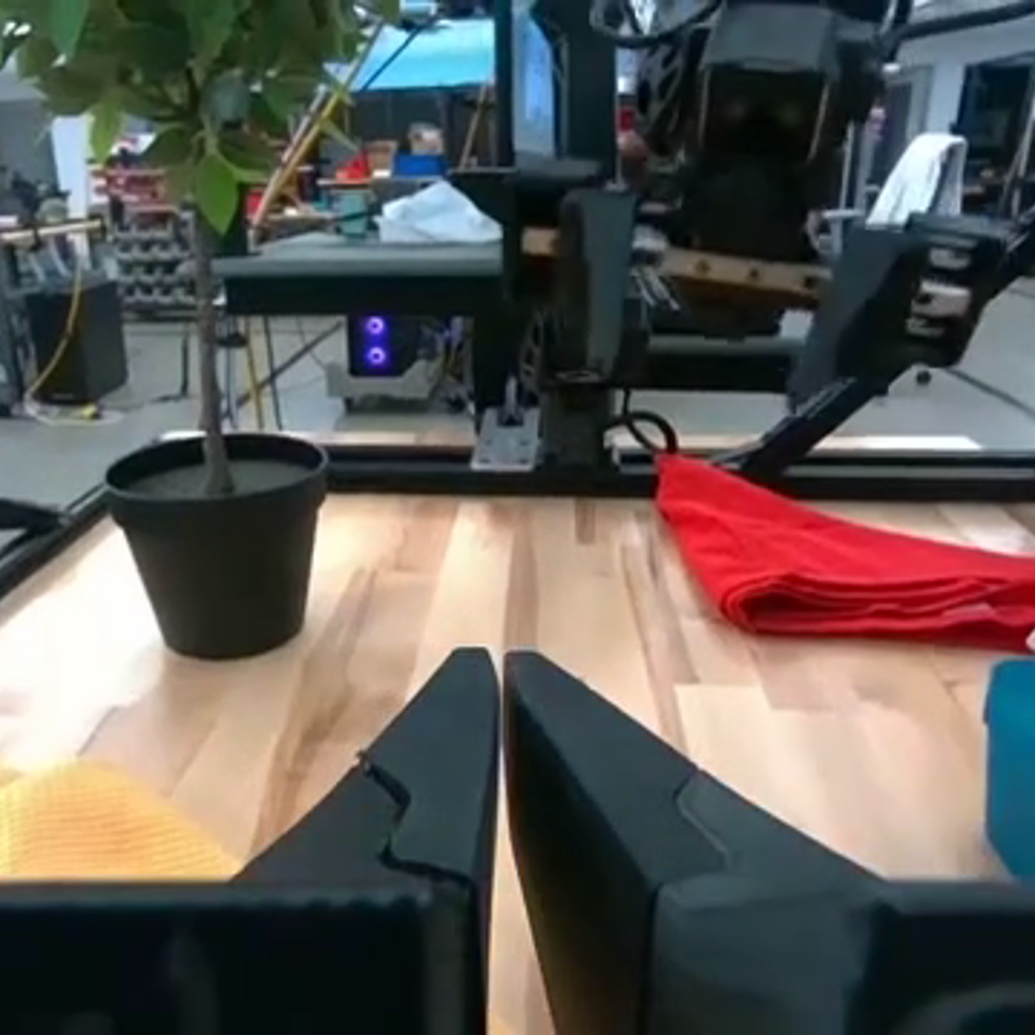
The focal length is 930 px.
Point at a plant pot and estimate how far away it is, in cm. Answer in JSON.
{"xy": [222, 547], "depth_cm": 48.2}
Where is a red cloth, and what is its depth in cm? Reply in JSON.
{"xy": [803, 573], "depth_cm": 53.6}
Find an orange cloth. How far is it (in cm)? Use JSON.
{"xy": [64, 823], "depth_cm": 33.4}
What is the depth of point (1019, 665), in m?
0.351
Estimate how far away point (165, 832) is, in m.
0.343
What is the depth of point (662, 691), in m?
0.467
